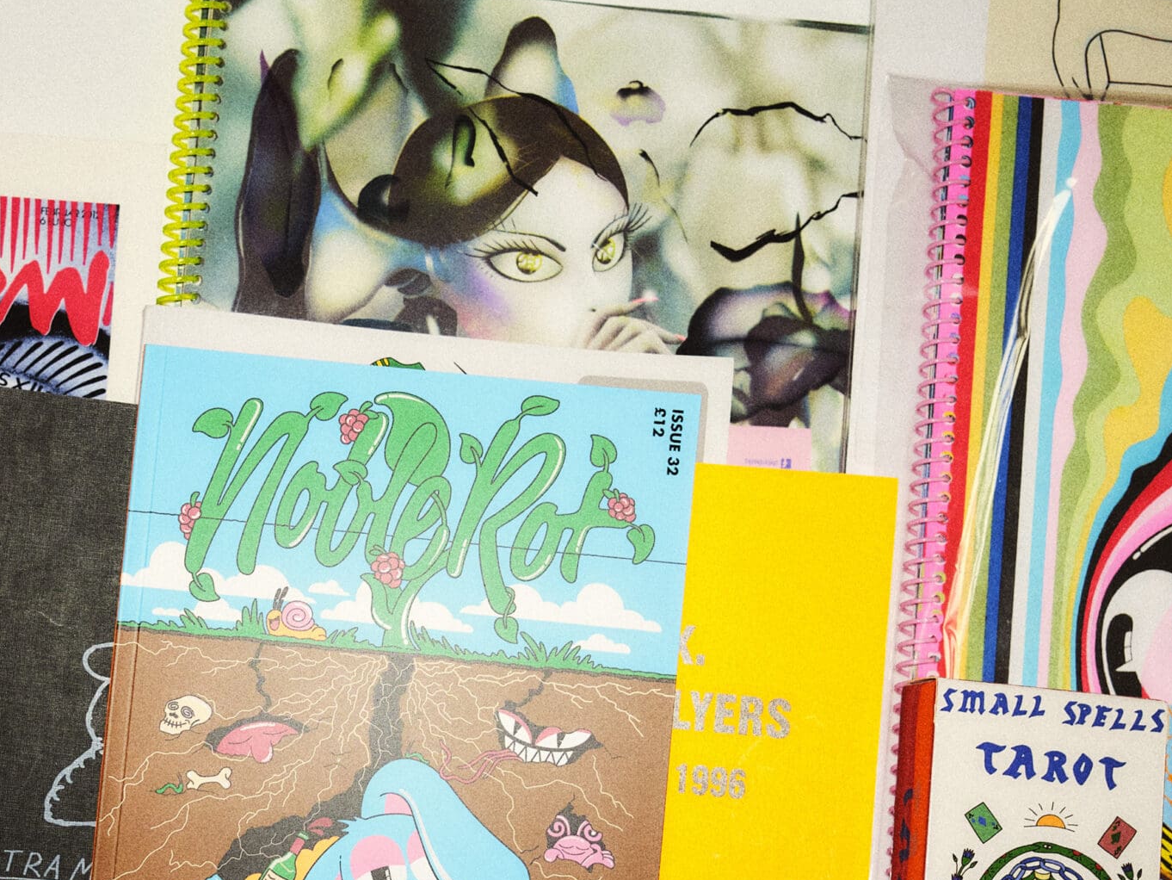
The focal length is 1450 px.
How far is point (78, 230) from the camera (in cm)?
50.0
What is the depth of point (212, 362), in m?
0.480
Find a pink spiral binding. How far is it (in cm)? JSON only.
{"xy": [935, 392], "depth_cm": 50.2}
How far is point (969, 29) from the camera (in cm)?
50.7
